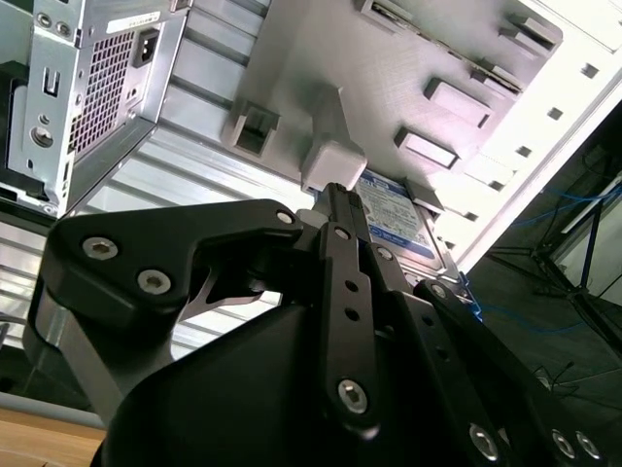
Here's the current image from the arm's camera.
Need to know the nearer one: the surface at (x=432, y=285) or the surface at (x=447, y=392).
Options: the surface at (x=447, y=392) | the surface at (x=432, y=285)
the surface at (x=447, y=392)
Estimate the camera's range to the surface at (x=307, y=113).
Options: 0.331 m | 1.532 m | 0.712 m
0.331 m
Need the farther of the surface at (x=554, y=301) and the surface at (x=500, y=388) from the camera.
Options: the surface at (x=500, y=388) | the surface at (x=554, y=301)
the surface at (x=554, y=301)
